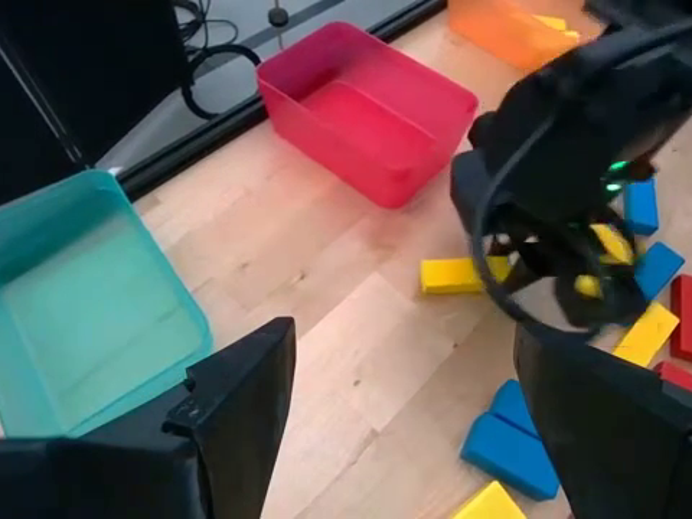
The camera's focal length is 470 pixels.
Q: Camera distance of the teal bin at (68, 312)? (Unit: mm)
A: About 375 millimeters.
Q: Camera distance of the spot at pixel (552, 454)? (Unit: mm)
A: About 89 millimeters.
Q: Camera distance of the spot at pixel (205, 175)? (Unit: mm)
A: About 453 millimeters.
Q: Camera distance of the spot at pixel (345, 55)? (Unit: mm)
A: About 501 millimeters.
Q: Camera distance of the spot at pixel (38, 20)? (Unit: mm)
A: About 1175 millimeters.
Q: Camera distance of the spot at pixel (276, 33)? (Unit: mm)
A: About 1863 millimeters.
